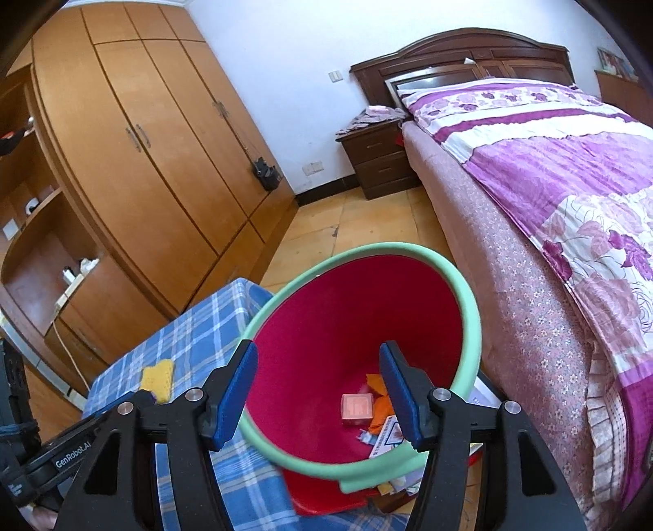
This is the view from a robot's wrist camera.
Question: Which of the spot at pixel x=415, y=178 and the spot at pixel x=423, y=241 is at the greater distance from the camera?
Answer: the spot at pixel x=415, y=178

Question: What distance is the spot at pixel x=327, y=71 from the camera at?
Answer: 1.43 m

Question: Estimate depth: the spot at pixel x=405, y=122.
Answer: 1.38 m

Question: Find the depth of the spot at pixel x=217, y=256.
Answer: 1.23 m

